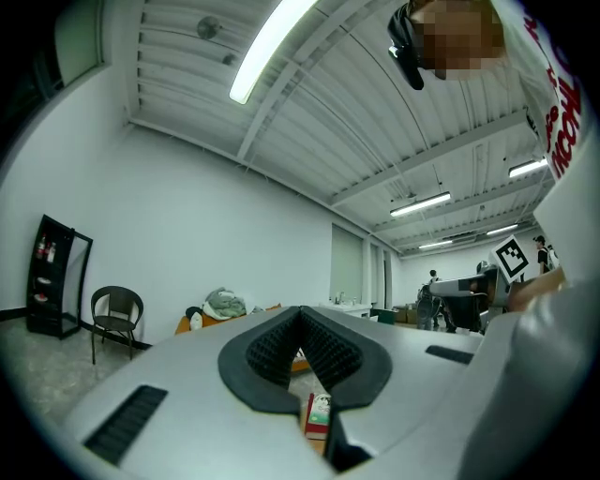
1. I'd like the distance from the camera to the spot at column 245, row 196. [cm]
201.7 centimetres
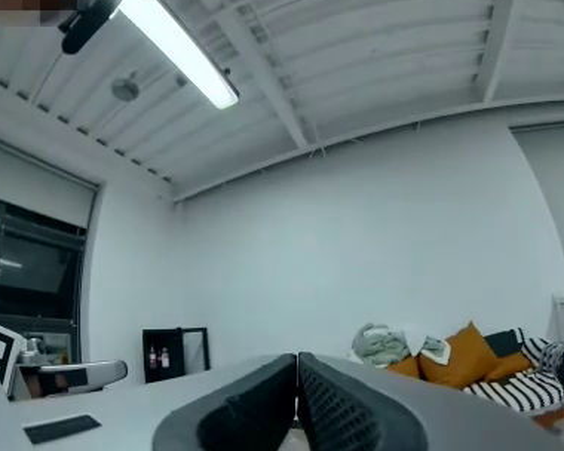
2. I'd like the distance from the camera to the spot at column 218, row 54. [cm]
150.1 centimetres
